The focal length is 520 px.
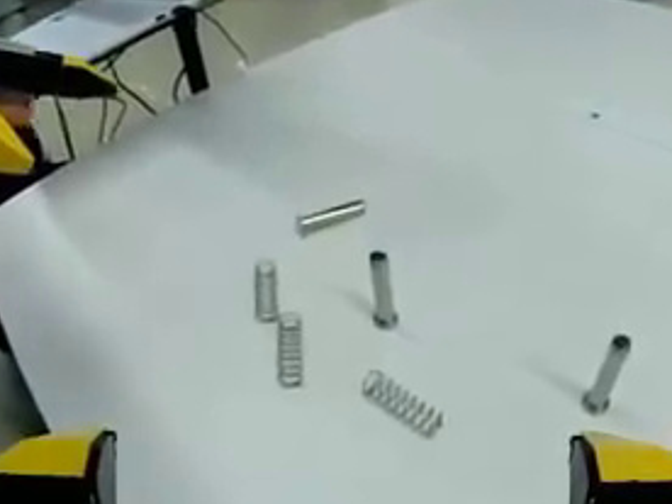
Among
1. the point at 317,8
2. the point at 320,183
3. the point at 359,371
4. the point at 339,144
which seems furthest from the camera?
the point at 317,8

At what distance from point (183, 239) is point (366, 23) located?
23.59 inches

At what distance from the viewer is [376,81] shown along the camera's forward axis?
25.04 inches

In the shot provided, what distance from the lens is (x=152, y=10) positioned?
553 mm

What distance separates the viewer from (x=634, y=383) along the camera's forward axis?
0.878 feet

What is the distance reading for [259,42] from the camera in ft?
10.518

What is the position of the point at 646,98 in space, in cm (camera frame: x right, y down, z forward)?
(37.8, -18.0, 52.4)

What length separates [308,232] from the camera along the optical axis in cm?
42.1

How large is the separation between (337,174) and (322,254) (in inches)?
4.38

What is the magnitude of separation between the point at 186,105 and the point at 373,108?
270 mm

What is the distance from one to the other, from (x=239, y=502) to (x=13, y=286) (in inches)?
12.51

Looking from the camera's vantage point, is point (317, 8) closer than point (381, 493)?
No

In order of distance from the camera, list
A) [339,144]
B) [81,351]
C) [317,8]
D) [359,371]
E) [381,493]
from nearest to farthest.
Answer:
[381,493] < [359,371] < [81,351] < [339,144] < [317,8]

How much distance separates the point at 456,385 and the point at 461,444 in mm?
39

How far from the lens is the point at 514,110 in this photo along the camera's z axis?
1.747ft

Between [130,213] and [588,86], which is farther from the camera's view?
[588,86]

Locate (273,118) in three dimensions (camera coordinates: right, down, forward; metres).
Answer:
(-0.074, -0.159, 0.596)

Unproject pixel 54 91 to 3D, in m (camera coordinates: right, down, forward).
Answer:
(-0.193, -0.107, 0.303)

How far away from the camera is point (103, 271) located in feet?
1.371

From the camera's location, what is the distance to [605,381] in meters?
0.245

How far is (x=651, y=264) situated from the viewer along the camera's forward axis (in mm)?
336

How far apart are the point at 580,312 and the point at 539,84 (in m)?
0.373

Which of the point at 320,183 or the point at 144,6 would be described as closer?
the point at 320,183
